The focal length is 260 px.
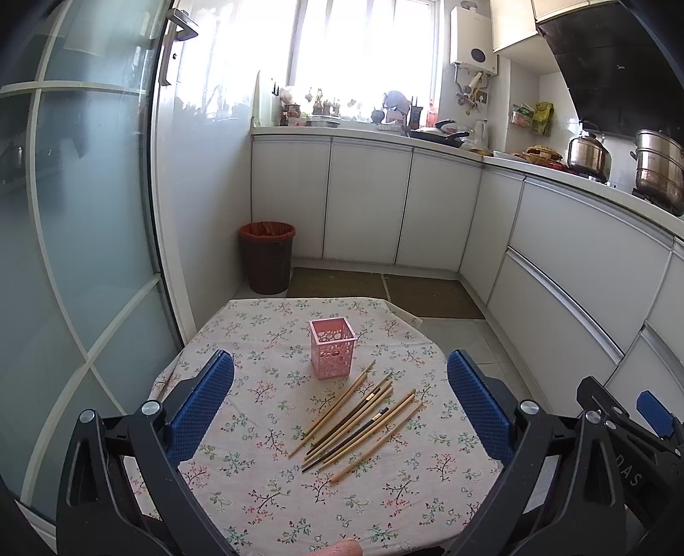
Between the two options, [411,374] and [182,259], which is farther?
[182,259]

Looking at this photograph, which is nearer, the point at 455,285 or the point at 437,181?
the point at 437,181

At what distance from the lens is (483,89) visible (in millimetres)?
1348

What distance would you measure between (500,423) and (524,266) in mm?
1059

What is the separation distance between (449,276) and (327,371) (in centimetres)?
124.5

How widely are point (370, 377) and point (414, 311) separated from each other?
0.773 metres

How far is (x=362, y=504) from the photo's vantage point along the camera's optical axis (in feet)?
0.938

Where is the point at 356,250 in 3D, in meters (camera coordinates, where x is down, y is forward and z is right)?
(-0.159, 1.447, 0.076)

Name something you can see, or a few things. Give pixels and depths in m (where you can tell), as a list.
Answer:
- pink holder (332, 349): 0.483 m
- counter clutter (323, 122)
- floral tablecloth (265, 483): 0.299 m

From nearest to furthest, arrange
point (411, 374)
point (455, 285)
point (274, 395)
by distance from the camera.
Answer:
point (274, 395) < point (411, 374) < point (455, 285)

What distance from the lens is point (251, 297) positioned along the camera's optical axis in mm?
1225

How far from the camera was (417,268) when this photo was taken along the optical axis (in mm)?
1503

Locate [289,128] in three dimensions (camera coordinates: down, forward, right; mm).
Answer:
(-729, 1108, -257)

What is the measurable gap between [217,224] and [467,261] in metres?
1.290

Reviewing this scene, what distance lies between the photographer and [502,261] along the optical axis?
1041 millimetres

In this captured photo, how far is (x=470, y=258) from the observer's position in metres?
1.352

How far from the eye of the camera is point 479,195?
4.088ft

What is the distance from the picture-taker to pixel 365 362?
57.1 centimetres
